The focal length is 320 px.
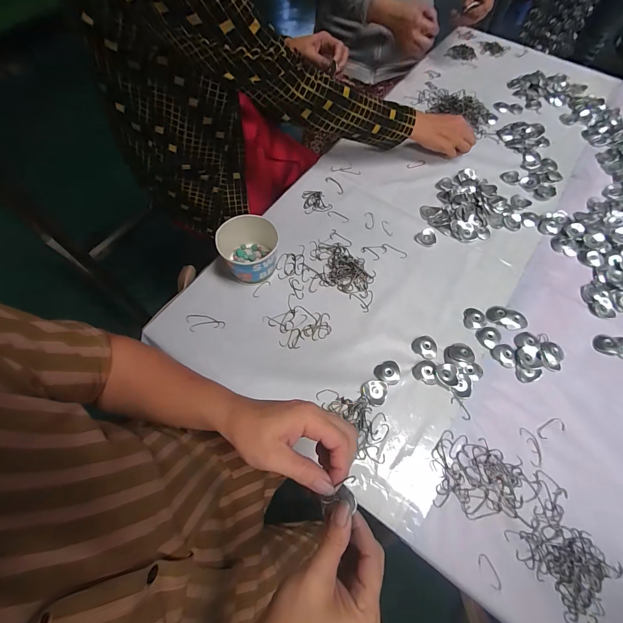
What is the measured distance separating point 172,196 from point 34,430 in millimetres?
603

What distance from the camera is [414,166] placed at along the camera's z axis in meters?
0.671

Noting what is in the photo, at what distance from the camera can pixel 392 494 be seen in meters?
0.397

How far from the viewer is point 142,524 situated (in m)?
0.259

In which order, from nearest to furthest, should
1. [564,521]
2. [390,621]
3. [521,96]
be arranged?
[564,521], [521,96], [390,621]

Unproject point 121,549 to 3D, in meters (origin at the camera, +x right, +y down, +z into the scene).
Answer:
(-0.139, 0.175, 0.233)

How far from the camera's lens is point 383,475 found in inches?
16.04

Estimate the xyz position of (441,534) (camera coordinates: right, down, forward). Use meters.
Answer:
(0.154, 0.266, 0.378)

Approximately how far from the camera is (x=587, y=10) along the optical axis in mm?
1383

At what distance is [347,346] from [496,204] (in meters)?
0.413

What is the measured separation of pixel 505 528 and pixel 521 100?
0.914 meters

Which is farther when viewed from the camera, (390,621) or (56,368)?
(390,621)

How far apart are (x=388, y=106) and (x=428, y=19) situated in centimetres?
32.8

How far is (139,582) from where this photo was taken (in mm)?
234

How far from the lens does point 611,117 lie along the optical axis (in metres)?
0.728

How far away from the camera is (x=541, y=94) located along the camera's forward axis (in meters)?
0.778

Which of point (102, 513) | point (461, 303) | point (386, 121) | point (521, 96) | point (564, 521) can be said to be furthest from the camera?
point (521, 96)

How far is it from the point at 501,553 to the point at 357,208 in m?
0.558

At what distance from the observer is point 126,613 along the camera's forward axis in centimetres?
21.9

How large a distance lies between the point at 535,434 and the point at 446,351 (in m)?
0.154

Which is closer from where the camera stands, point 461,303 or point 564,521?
point 564,521

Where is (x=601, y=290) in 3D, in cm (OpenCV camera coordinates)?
(48.5, -3.5, 53.1)

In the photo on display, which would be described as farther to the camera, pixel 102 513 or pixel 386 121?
pixel 386 121
